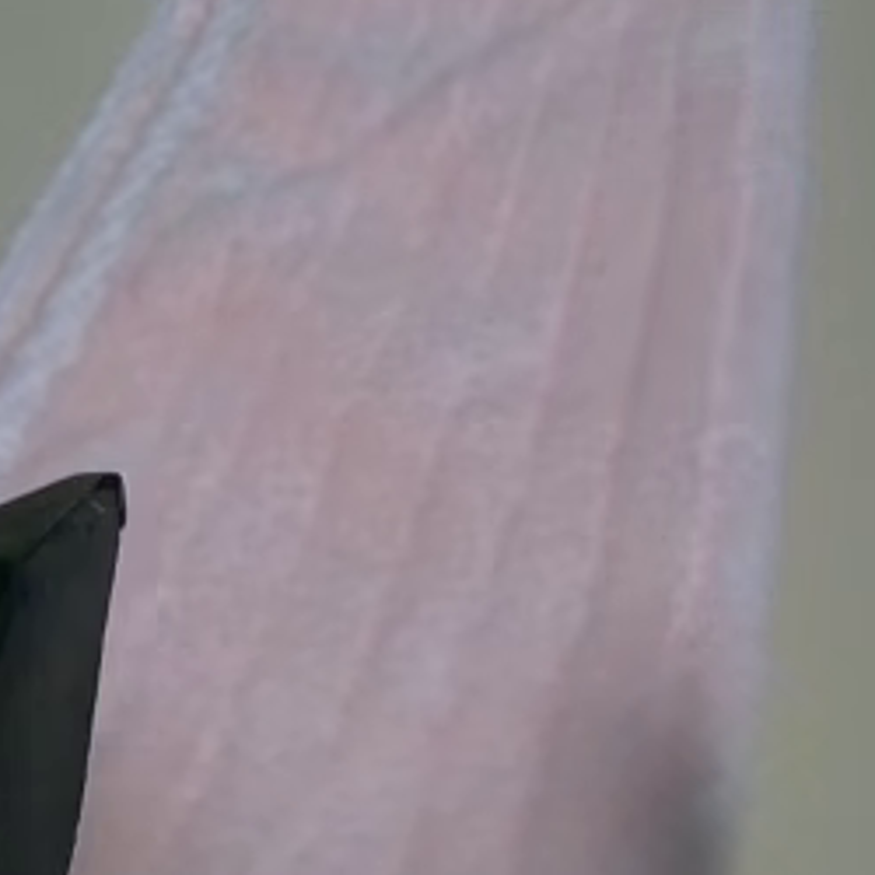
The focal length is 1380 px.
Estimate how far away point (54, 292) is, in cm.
22.9
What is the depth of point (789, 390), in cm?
22.5
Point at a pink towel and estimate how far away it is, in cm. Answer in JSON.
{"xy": [400, 271], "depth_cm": 23.0}
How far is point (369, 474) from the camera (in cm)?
20.9
